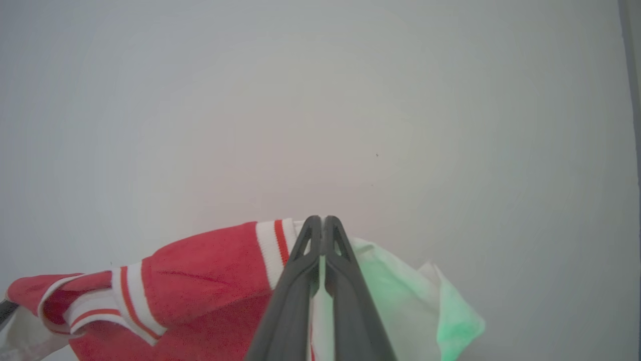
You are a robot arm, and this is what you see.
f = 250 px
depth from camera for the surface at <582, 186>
22.5 cm

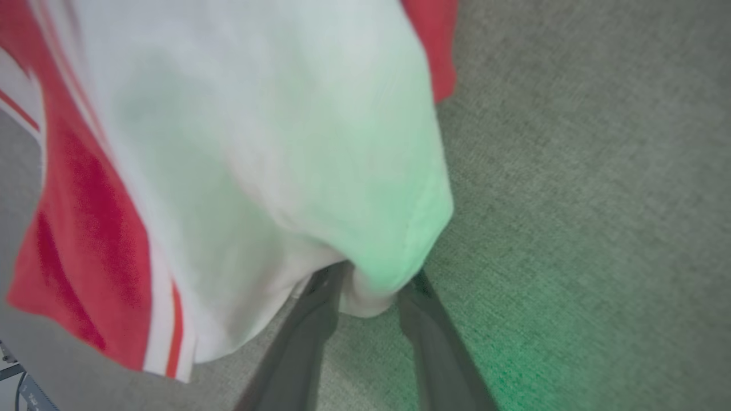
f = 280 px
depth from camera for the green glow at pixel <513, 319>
8.7 cm

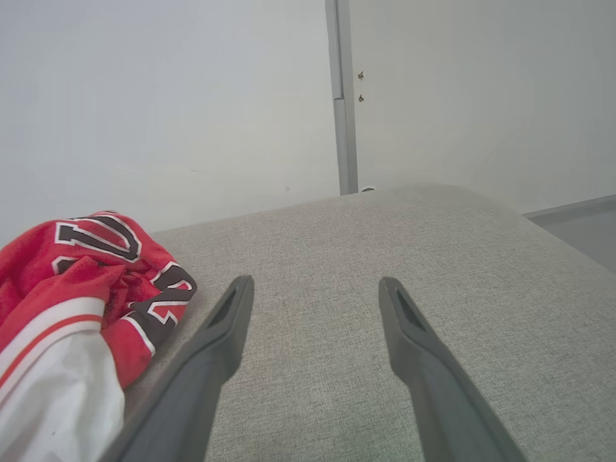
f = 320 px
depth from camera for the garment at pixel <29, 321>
14.6 cm

